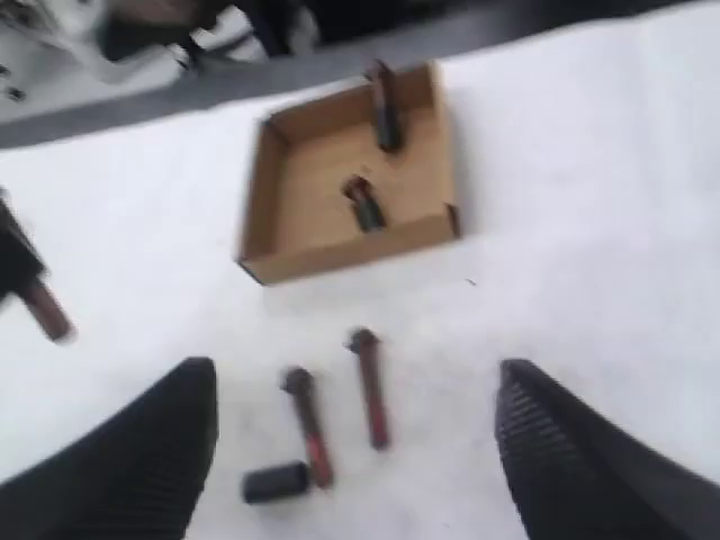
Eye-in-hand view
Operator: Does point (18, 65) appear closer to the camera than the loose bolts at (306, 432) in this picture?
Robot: No
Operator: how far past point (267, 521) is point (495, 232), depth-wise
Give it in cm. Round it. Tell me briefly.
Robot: It's 6 centimetres farther away.
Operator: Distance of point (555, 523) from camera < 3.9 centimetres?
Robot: No
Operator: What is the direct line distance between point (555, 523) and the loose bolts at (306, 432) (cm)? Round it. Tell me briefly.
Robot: The distance is about 24 centimetres.
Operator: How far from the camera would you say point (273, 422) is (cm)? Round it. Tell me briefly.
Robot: 34 centimetres from the camera.
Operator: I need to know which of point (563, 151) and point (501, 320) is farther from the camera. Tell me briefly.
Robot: Looks like point (563, 151).
